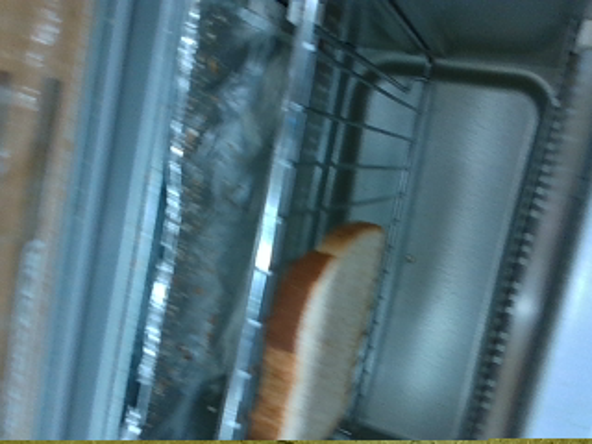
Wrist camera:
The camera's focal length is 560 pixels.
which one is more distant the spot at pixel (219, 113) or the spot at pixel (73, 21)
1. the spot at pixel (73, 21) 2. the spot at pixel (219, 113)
2.

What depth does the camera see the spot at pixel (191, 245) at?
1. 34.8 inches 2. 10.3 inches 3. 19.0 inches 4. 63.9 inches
2.

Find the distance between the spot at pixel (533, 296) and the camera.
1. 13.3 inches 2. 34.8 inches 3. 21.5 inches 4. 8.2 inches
4.

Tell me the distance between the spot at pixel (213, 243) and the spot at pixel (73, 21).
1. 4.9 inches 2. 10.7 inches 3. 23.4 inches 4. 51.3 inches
1.

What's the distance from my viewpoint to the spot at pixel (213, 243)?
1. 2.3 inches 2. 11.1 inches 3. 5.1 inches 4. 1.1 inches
2.

